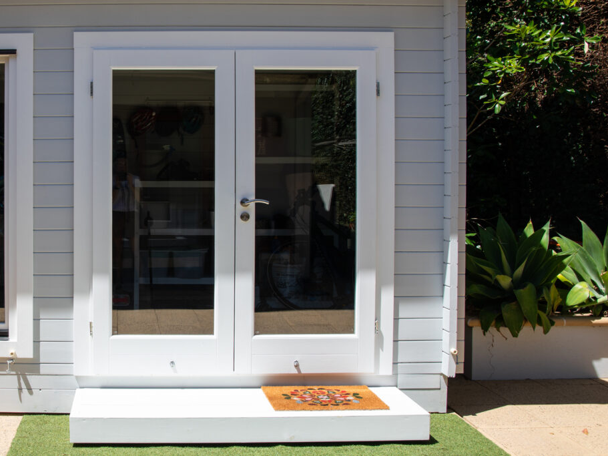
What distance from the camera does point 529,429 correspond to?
321cm

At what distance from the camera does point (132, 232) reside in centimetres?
324

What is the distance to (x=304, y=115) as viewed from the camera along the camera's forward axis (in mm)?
3287

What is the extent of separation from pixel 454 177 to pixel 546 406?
1.42m

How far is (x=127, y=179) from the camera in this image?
128 inches

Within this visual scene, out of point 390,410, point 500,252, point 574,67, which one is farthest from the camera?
point 574,67

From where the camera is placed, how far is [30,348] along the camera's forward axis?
3240mm

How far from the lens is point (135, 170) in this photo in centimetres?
324

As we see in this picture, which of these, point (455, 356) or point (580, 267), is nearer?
point (455, 356)

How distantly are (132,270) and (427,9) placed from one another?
208cm

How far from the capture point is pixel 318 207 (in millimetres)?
3314

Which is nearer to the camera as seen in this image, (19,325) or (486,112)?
(19,325)

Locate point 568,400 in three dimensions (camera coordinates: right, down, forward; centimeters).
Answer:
(155, 101, 371)

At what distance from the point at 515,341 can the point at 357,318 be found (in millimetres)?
1340

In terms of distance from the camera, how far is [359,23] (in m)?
3.34

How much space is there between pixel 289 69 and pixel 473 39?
7.93 ft

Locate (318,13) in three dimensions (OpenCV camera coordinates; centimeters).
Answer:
(7, -113, 332)

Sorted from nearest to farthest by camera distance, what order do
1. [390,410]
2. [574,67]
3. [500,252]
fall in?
[390,410] → [500,252] → [574,67]

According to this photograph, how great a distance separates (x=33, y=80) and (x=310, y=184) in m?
1.52

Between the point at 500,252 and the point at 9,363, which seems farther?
the point at 500,252

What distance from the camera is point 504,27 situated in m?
4.66

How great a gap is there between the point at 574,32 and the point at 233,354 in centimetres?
376

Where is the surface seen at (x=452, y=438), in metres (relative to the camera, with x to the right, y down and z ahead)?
(0.71, 1.01, 3.04)
